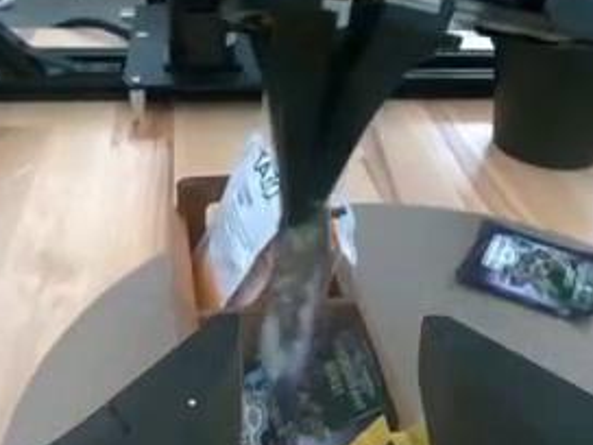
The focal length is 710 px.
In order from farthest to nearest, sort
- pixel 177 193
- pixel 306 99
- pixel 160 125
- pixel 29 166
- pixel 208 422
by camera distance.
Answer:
pixel 160 125
pixel 29 166
pixel 177 193
pixel 306 99
pixel 208 422

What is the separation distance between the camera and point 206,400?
0.245 feet

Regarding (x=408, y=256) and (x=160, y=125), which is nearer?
(x=408, y=256)

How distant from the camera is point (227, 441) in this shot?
8.4 centimetres

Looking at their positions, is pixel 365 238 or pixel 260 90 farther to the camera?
pixel 260 90

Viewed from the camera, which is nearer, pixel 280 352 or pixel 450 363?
pixel 450 363

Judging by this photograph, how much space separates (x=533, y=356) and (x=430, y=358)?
0.892 ft

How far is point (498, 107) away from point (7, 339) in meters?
0.379

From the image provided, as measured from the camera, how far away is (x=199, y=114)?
22.14 inches

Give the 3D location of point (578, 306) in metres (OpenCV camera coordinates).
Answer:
(0.150, 0.045, 0.382)

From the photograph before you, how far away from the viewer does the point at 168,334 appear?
1.143 ft

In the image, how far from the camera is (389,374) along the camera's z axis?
0.858ft

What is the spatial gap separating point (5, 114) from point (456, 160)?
34.8 cm

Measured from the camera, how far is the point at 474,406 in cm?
8.7

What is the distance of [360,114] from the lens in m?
0.234

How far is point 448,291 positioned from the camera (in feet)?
1.284

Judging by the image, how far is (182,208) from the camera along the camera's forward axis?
1.151ft

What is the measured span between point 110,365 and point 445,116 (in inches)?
14.58

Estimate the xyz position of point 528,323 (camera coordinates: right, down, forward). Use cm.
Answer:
(12.1, 5.3, 37.2)

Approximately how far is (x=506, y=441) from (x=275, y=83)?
0.539ft

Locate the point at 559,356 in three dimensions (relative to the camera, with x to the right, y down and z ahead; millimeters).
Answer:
(130, 66, 353)

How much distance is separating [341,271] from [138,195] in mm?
196

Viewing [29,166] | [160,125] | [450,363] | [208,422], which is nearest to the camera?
[208,422]
